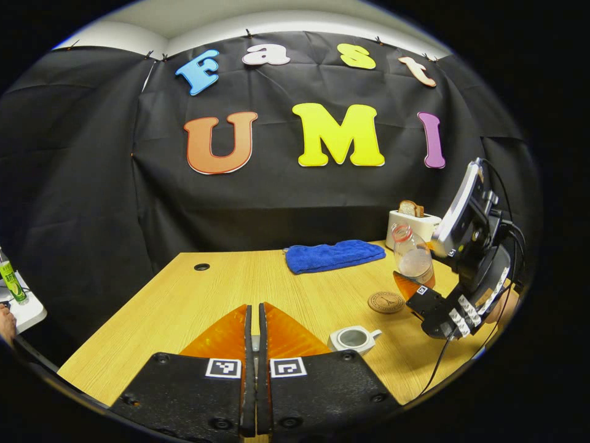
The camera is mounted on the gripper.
I'd like the distance from the camera to the coaster at column 386, row 302. Roughly is fine. Spell it out. Three hundred ninety millimetres
Give me the difference in range between the table at column 209, row 295 and the white teapot at column 353, row 338, the first being farther. Roughly is fine. Spell it out. One hundred eighty-two millimetres
Is the toaster at column 415, row 224 nearer than 800 millimetres to the camera or not? (Y/N) Y
Ranking the point at column 134, row 149 and the point at column 233, row 283 by distance from the camera, which comes out farther? The point at column 134, row 149
How distant is the point at column 354, row 223 from the table at column 209, row 295? Roughly is fine. Spell it out. Five hundred eighty-five millimetres
Give me the direct distance from the coaster at column 386, row 302 to the point at column 303, row 162. Roughly is fine. Spell it out. Five hundred seventy-three millimetres
distance from camera to the blue towel at column 333, row 255? Roughly is fine. Spell it out. Six hundred thirty-five millimetres
